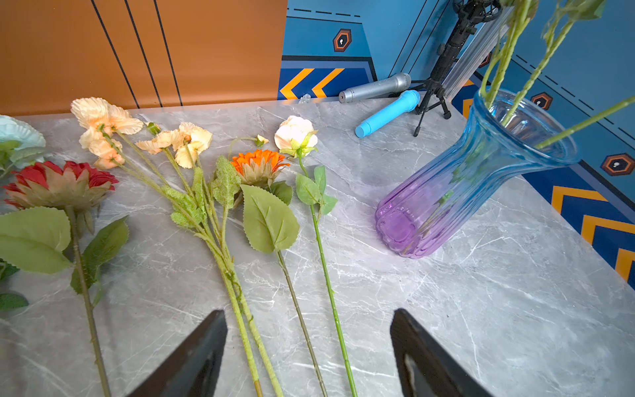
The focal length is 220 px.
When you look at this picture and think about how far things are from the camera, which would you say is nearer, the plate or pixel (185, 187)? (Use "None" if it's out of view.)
None

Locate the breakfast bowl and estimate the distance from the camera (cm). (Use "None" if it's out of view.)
None

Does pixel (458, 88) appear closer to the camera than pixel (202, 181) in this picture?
nope

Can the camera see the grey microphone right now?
yep

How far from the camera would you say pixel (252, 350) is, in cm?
~25.0cm

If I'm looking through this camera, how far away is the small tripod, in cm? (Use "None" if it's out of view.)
~54.4cm

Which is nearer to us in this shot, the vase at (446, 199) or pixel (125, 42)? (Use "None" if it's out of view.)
the vase at (446, 199)

